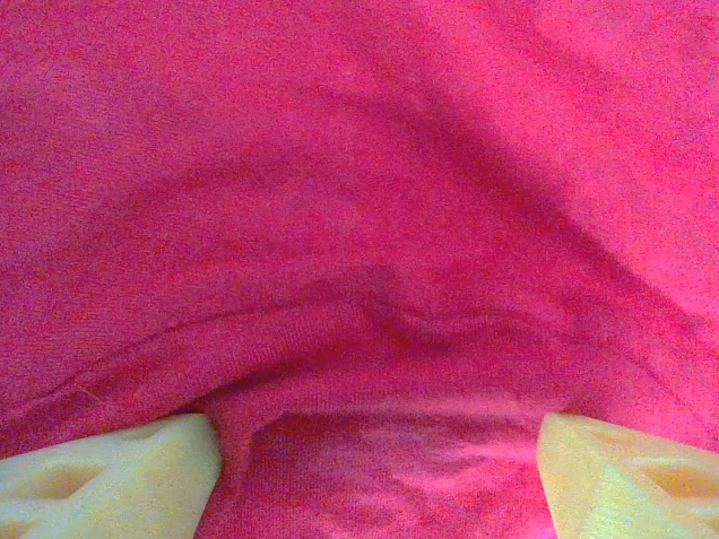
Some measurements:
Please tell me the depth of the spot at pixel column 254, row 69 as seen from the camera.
about 8.2 cm
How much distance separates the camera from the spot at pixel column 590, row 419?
about 8.3 cm
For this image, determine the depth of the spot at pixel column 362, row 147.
about 8.7 cm
